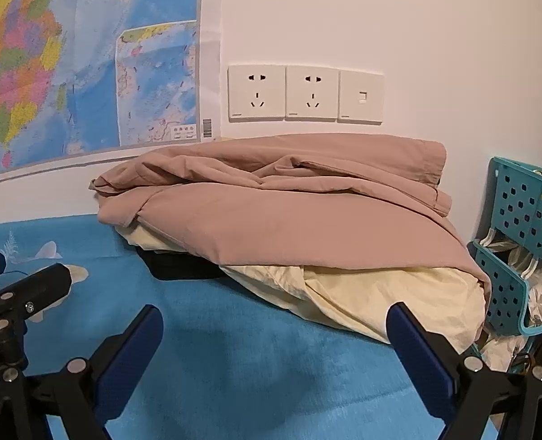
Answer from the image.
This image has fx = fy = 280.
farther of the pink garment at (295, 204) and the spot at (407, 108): The spot at (407, 108).
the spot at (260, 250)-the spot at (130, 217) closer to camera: The spot at (260, 250).
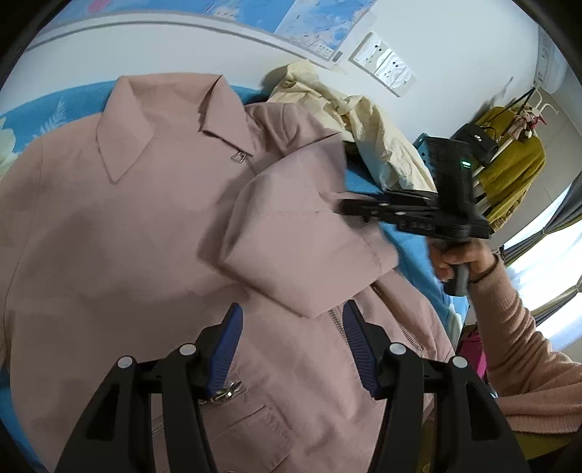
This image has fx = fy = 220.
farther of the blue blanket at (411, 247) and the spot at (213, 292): The blue blanket at (411, 247).
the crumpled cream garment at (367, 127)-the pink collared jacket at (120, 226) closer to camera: The pink collared jacket.
